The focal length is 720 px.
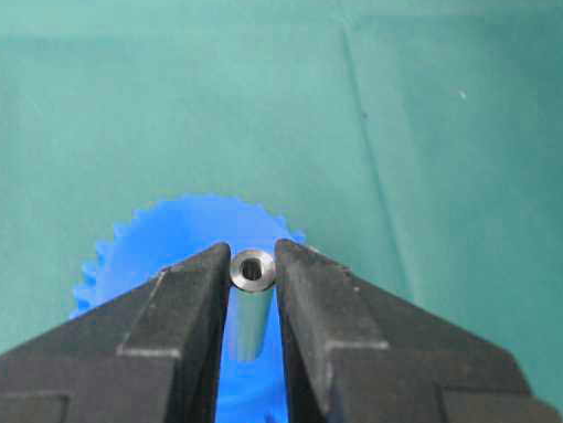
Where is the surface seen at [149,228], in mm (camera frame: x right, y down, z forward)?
(-42, 5, 229)

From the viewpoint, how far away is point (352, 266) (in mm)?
269

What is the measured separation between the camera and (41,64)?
1.003 feet

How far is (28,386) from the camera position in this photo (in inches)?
3.09

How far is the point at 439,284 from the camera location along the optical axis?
0.268 m

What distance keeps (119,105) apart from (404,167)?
4.74 inches

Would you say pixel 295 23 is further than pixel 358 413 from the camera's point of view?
Yes

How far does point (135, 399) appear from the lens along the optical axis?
7.7cm

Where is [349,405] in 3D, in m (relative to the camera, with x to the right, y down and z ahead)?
(0.007, 0.021, 0.078)

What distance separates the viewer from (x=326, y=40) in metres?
0.324

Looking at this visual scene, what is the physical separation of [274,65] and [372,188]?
2.85 inches

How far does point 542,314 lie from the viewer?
265 millimetres

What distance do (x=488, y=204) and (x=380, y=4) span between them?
111 millimetres

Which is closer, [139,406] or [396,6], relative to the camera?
[139,406]

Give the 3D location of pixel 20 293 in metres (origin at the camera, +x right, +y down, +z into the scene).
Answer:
(-0.094, 0.029, 0.254)

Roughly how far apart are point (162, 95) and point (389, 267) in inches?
4.68

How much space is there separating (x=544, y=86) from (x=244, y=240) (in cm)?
16.9

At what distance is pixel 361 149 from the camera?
296mm

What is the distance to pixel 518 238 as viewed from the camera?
281 mm

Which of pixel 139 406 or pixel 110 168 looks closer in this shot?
pixel 139 406

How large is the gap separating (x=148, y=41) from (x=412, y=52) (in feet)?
0.385
